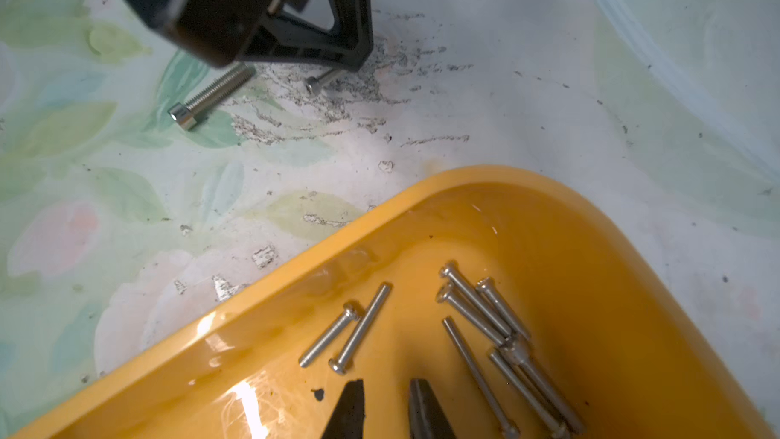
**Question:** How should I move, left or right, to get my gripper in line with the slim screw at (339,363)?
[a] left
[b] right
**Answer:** a

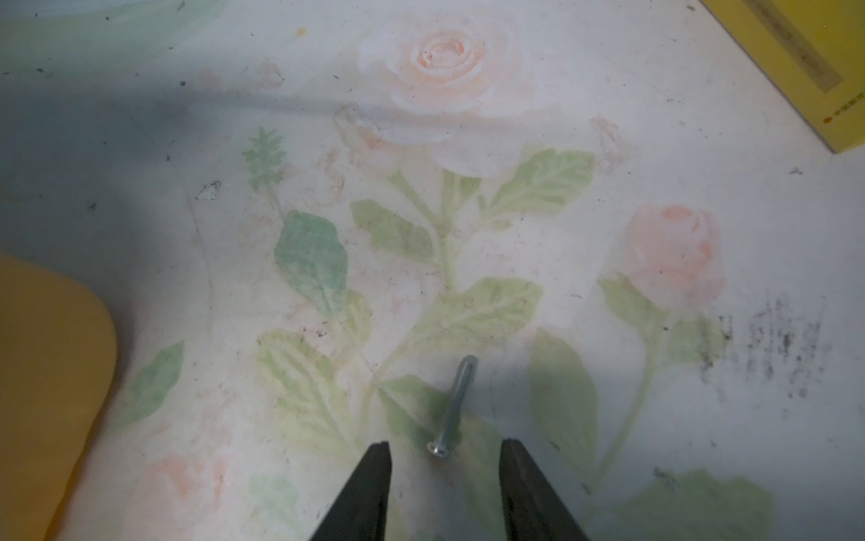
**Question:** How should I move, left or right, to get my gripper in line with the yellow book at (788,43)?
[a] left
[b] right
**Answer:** b

